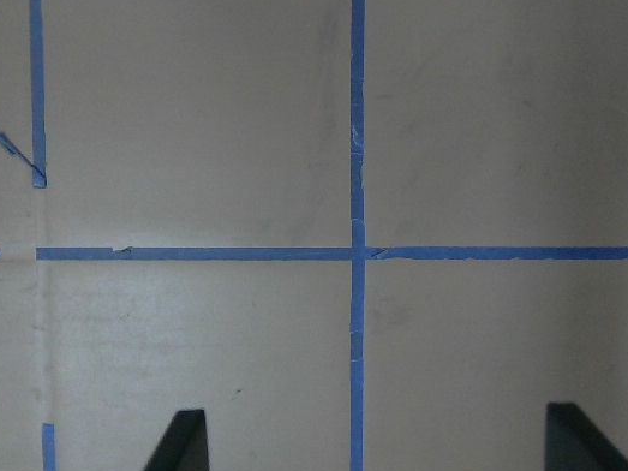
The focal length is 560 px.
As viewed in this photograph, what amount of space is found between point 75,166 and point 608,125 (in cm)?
40.8

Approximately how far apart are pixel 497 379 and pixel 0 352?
393 millimetres

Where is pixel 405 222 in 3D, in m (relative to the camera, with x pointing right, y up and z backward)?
(0.070, 0.010, -0.429)

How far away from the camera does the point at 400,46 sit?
41.4cm

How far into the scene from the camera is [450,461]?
44.9cm

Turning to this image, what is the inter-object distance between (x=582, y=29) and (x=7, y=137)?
1.457 feet

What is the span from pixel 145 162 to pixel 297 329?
0.571 feet

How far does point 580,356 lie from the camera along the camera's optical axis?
436mm

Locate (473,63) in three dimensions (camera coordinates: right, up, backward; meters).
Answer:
(0.120, 0.130, -0.414)

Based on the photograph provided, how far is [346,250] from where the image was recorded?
0.433 meters

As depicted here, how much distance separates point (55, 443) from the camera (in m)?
0.458

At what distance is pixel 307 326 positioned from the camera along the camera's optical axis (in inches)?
17.35

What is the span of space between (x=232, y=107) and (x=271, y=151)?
0.147 ft

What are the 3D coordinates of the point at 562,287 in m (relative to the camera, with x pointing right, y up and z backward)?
(0.193, -0.041, -0.430)

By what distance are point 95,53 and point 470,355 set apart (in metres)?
0.370

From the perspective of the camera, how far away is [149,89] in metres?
0.425

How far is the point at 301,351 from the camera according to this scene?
0.443 metres

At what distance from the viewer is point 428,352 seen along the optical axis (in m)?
0.440

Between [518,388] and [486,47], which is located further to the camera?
[518,388]
